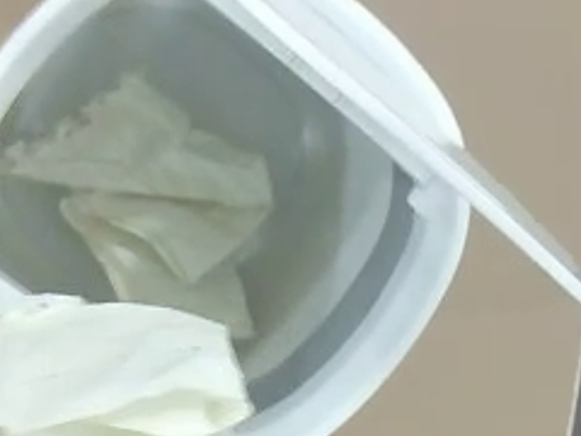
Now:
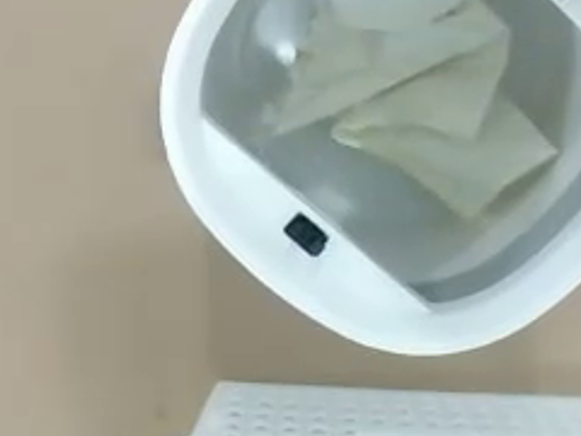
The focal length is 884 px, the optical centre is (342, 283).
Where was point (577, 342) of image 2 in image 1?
[372, 427]
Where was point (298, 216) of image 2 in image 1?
hidden
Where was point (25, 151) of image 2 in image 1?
out of view
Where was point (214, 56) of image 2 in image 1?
out of view
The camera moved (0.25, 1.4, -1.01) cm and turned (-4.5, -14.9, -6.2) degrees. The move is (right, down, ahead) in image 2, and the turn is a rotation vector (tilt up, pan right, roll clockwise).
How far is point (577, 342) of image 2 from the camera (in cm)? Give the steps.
Same point in image 1: (372, 427)
Lens distortion: too large to triangulate
Depth ≈ 39.7 cm
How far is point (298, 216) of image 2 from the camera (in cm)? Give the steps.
Same point in image 1: hidden, so can't triangulate
Depth ≈ 24.2 cm
